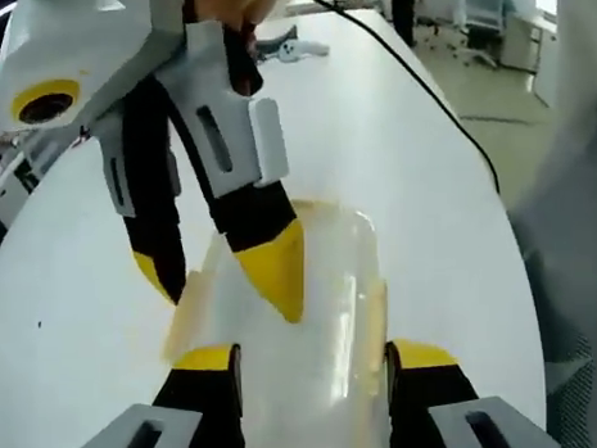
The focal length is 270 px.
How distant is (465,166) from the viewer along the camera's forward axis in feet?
0.894

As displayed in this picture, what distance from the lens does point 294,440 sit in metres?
0.145

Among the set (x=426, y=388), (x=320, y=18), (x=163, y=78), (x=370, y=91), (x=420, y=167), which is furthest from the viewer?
(x=320, y=18)

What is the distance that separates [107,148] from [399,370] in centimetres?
17.0

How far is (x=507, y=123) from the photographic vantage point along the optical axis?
1.521 m

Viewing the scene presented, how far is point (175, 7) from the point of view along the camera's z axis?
6.5 centimetres

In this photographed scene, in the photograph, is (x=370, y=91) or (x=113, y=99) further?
(x=370, y=91)

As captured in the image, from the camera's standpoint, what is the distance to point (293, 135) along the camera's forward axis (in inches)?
14.72

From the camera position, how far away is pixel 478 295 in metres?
0.181

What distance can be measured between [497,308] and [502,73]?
3414 mm

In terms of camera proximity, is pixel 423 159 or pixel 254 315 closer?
pixel 254 315

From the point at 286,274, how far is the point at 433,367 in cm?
6.8

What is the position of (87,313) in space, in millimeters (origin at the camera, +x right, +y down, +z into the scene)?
(-258, 110, 245)

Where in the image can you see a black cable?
[411,72]

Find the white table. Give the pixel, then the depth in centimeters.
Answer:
(408, 167), 28.9 centimeters

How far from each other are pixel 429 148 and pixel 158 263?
316 mm

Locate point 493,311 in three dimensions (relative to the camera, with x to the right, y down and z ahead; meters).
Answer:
(0.155, 0.071, 0.169)

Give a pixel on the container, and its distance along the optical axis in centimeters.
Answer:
[299,345], 19.1 centimeters

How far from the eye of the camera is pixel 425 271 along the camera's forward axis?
20.7cm

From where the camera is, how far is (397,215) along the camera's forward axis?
25.0 centimetres
